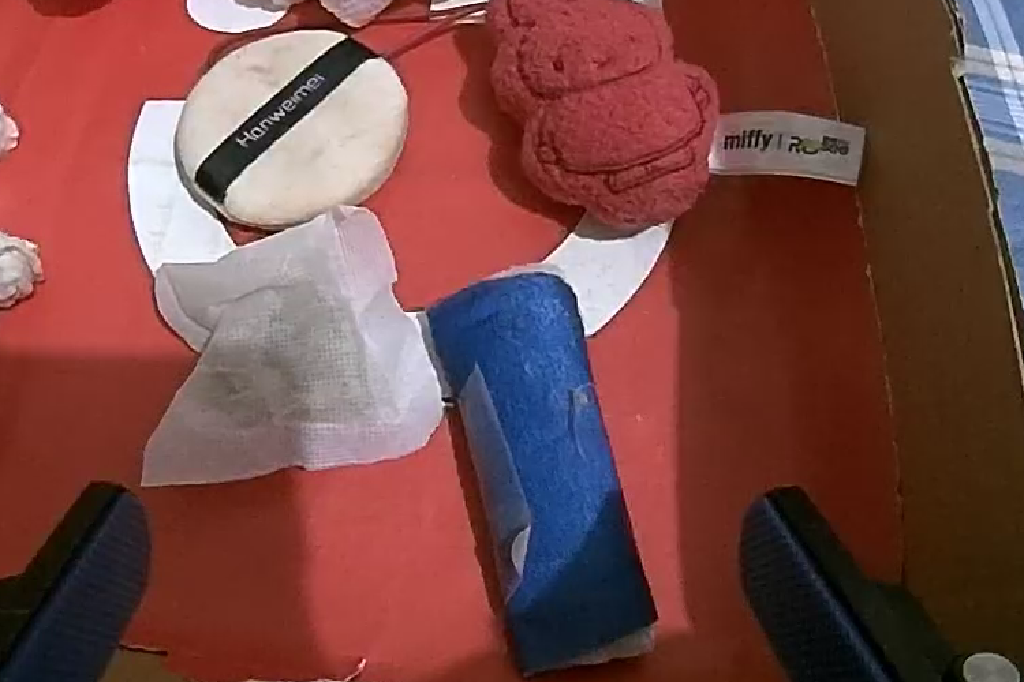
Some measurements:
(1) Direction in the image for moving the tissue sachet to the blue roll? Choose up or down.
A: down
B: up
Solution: A
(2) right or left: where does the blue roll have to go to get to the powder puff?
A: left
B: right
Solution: A
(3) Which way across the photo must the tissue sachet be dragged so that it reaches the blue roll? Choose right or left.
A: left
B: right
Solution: B
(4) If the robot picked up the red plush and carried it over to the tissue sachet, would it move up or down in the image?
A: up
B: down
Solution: B
